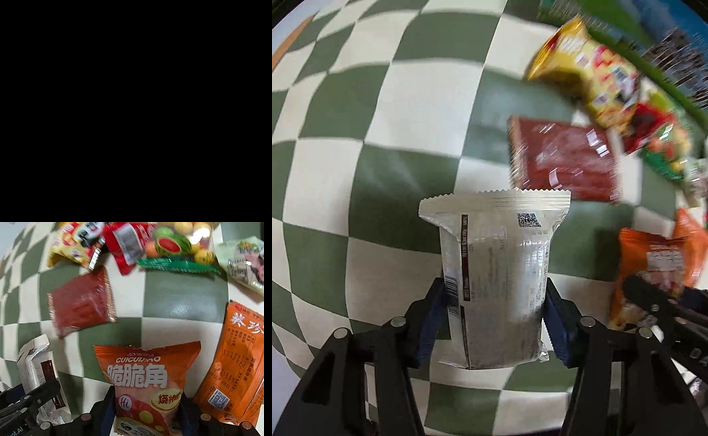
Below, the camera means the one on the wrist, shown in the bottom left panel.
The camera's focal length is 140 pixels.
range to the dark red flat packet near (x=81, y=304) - 5.4 inches.
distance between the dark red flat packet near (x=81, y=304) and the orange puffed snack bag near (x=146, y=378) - 3.8 inches.
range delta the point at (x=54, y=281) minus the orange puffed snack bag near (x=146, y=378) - 2.6 inches.
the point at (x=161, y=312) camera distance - 4.4 inches.
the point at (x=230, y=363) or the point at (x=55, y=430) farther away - The point at (x=230, y=363).
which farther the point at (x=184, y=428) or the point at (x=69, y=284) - The point at (x=69, y=284).
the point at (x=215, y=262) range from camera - 3.7 inches.
